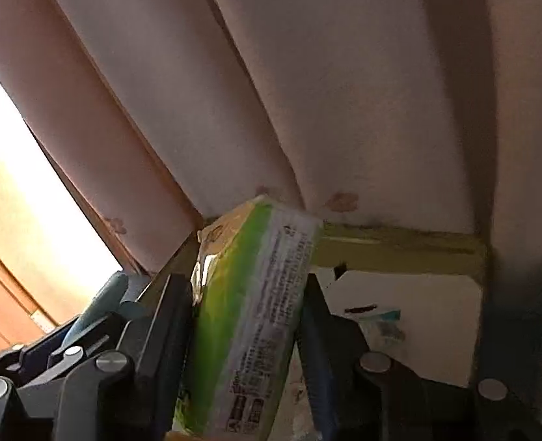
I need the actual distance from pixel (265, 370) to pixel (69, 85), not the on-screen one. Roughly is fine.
19 cm
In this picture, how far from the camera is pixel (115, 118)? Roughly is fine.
23 cm
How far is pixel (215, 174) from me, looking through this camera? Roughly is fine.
25 cm
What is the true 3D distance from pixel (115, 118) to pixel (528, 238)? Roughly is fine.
25 cm
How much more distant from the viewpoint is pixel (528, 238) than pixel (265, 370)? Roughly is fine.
8 cm
